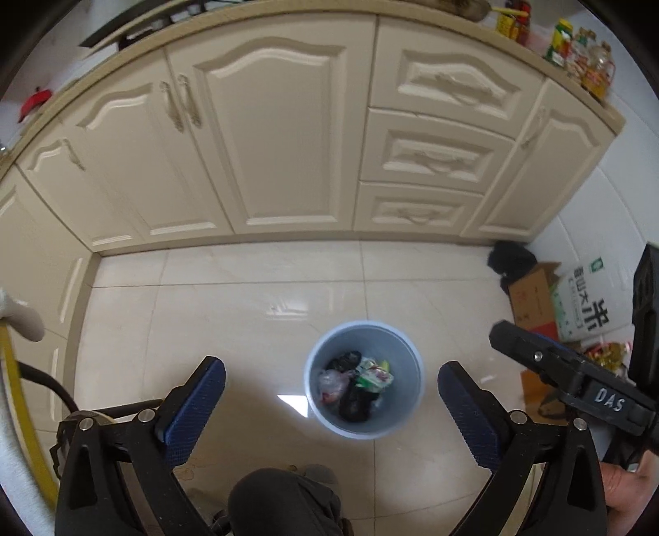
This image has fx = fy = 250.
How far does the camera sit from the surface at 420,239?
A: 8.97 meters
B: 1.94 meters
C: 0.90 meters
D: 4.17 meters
C: 0.90 meters
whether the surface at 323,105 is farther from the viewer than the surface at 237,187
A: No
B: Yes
A: No
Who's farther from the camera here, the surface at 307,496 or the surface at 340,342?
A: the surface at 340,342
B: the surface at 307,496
A: the surface at 340,342
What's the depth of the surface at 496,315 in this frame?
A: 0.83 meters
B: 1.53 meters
A: 0.83 meters
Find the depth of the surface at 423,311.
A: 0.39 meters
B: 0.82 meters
B: 0.82 meters
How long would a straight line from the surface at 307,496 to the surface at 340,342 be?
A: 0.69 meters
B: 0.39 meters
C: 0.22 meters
B: 0.39 meters
